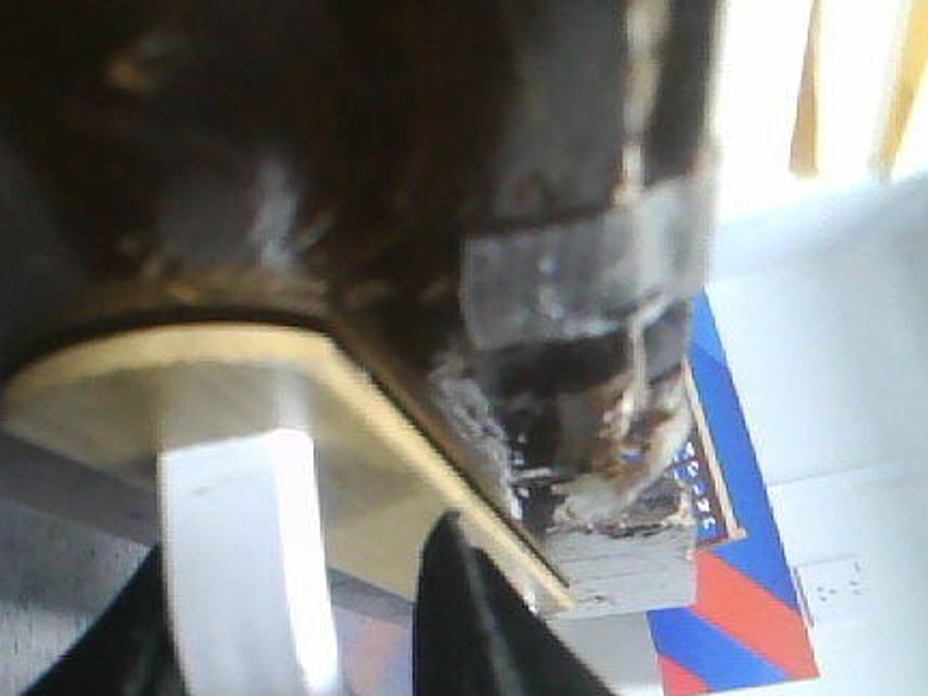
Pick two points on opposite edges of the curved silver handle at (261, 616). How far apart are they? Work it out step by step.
True size ≈ 1.4 cm
Opposite edges: (174, 643), (330, 595)
Size in pixels = sqrt((330 - 174)^2 + (643 - 595)^2) = 163 px
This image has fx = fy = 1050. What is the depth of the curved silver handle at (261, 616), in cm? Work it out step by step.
Depth = focal length * true size / size in pixels = 1050 * 1.4 / 163 = 9.0 cm
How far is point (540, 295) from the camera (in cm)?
8.7
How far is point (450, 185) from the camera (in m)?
0.07
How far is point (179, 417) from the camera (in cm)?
8.7
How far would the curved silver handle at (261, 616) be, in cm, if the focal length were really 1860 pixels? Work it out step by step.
Depth = focal length * true size / size in pixels = 1860 * 1.4 / 163 = 16.0 cm
